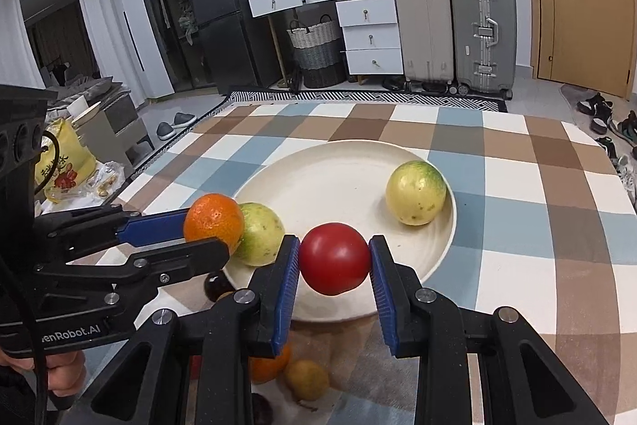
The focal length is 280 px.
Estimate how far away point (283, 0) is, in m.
1.57
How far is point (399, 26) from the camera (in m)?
1.49
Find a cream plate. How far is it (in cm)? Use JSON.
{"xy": [347, 181], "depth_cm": 30.2}
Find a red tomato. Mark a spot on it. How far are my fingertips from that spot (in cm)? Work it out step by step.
Where the fingertips would meet: pixel (335, 253), depth ≈ 12.9 cm
Red tomato: pixel (335, 264), depth ≈ 11.3 cm
Forward = object depth - fingertip depth = 11.3 - 12.9 = -1.6 cm
Right of the fingertips ≈ 0.0 cm
Down from the fingertips ≈ 0.0 cm
Total distance = sqrt(forward^2 + right^2 + down^2) = sqrt((-1.6)^2 + 0.0^2 + 0.0^2) = 1.6 cm
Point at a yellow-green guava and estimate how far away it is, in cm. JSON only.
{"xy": [416, 193], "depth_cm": 20.8}
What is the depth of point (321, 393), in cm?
13.1
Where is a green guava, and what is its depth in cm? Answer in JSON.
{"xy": [259, 235], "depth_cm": 20.7}
